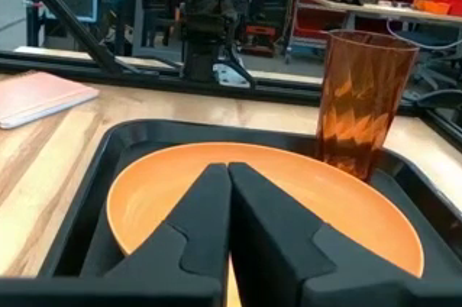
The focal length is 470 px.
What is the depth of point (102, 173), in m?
0.45
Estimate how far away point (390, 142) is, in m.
0.64
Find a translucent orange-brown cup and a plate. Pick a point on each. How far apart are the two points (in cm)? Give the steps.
Translucent orange-brown cup: at (371, 57), depth ≈ 45.1 cm
Plate: at (345, 202), depth ≈ 43.1 cm
Offset across the image ≈ 13.9 cm
Depth offset = 45.1 − 43.1 = 2.0 cm
Total distance = √(offset across the image² + depth offset²) = √(13.9² + 2.0²) = 14.0 cm
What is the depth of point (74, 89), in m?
0.69
